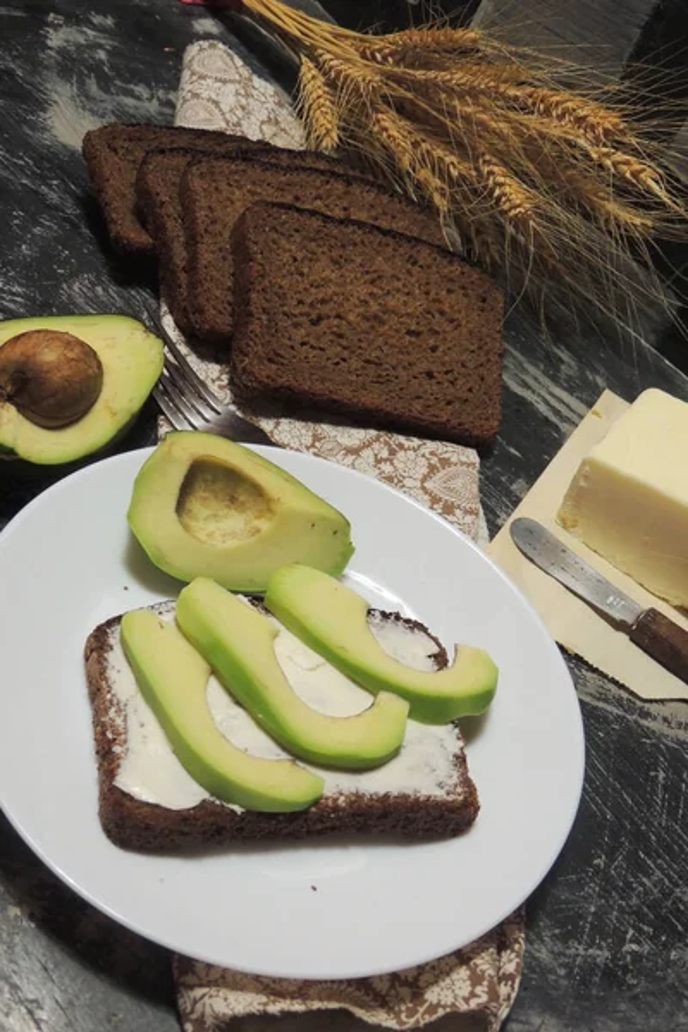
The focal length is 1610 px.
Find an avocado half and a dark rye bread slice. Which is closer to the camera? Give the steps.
Avocado half: pixel (231, 515), depth ≈ 55.3 cm
Dark rye bread slice: pixel (264, 826), depth ≈ 48.7 cm
Depths: 48.7 < 55.3
Answer: dark rye bread slice
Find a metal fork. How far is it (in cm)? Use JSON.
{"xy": [198, 399], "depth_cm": 61.5}
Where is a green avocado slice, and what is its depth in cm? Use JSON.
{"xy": [272, 688], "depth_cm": 48.8}
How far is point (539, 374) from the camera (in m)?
0.768
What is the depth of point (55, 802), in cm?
48.0
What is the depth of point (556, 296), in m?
0.804
